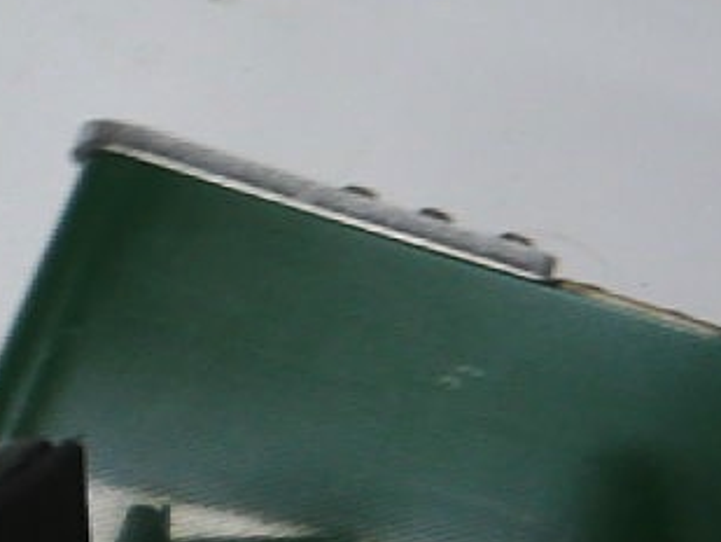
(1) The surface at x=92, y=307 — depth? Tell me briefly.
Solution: Approximately 180 mm.
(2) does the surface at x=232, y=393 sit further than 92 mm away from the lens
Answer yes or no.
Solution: yes
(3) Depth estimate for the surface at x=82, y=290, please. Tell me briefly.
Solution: Estimated at 181 mm.
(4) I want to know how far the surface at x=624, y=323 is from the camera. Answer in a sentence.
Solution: The surface at x=624, y=323 sits about 183 mm away.
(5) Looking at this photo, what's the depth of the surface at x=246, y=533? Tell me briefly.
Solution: 173 mm from the camera.
